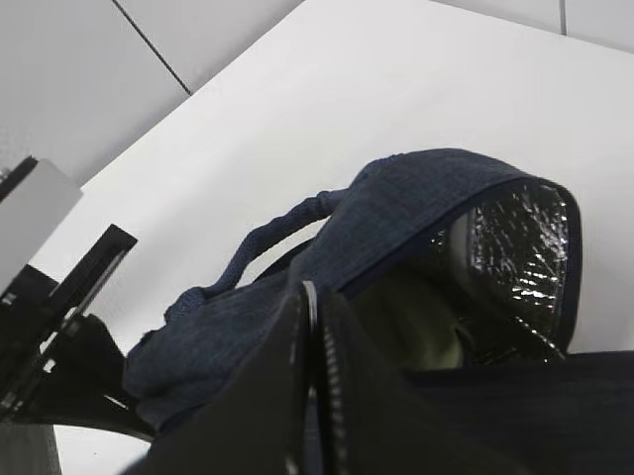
I'm checking: the spot at pixel (185, 237) further than 1000 millimeters from the camera? Nope
When you look at this picture and think about how far things are from the camera, which would you say is nearer, the spot at pixel (258, 399) or the spot at pixel (86, 353)? Answer in a sentence. Between the spot at pixel (258, 399) and the spot at pixel (86, 353), the one that comes first in depth is the spot at pixel (258, 399).
Please tell me the depth of the spot at pixel (102, 444) as seen from the camera. Use a full sentence. The distance between the camera and the spot at pixel (102, 444) comes out to 423 millimeters.
Check which of the spot at pixel (92, 397) and the spot at pixel (175, 443) is farther from the camera. Answer in a sentence. Measured from the camera, the farther of the spot at pixel (92, 397) and the spot at pixel (175, 443) is the spot at pixel (92, 397).
What is the distance between the camera and the spot at pixel (289, 338)? Answer in a sentence. The spot at pixel (289, 338) is at a depth of 92 millimeters.
What's the spatial distance between the spot at pixel (102, 444) and the spot at pixel (92, 397)? Answer in a sentence. Going straight from the spot at pixel (102, 444) to the spot at pixel (92, 397) covers 205 millimeters.
Next, the distance between the spot at pixel (289, 338) and the spot at pixel (175, 443). Answer in a sentence. The spot at pixel (175, 443) lies at a distance from the spot at pixel (289, 338) of about 33 millimeters.
What is the distance between the spot at pixel (185, 237) and the spot at pixel (258, 399), measured point to point? Answer in a sentence. Between the spot at pixel (185, 237) and the spot at pixel (258, 399), the distance is 491 millimeters.
